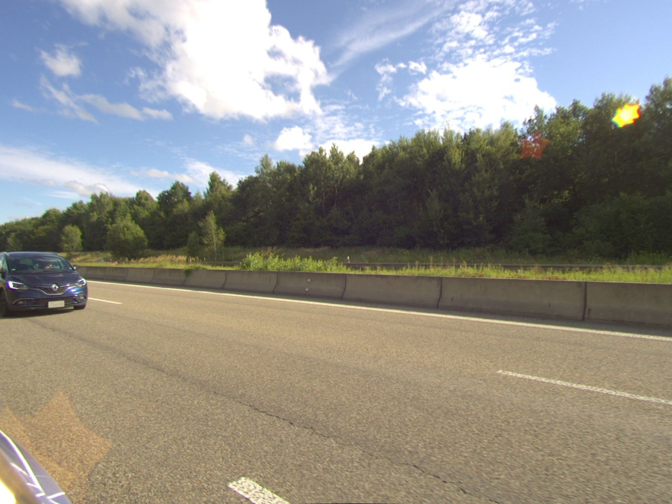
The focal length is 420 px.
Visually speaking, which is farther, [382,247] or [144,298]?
[382,247]

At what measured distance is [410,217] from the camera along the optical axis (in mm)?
55789

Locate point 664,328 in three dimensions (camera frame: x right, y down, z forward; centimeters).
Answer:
(620, 140, 765)

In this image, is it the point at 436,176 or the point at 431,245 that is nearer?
the point at 431,245

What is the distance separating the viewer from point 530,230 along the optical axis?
4008 centimetres

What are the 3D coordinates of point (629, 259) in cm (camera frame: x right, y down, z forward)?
(2273, 56, 3150)

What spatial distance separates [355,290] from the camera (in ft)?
43.4

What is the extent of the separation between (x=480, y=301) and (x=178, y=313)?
7803 millimetres

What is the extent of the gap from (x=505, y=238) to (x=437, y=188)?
1025 centimetres

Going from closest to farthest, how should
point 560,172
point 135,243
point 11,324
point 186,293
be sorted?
point 11,324 → point 186,293 → point 560,172 → point 135,243

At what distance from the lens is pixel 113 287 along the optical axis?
22.4m

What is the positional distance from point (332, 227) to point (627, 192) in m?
35.4

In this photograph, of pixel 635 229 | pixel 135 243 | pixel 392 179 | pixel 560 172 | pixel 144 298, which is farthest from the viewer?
pixel 135 243

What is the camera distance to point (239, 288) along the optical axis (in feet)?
57.0

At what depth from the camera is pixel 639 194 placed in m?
33.3

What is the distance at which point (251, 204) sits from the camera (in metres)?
79.9

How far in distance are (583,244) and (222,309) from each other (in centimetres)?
3614

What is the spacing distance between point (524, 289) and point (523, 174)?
4559 cm

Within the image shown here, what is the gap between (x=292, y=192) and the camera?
74.9 m

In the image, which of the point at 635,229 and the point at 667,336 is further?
the point at 635,229

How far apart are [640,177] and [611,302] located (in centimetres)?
3786

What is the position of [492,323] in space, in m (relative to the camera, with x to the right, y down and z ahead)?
(3.33, 1.46, 8.76)

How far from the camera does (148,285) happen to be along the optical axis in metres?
23.1
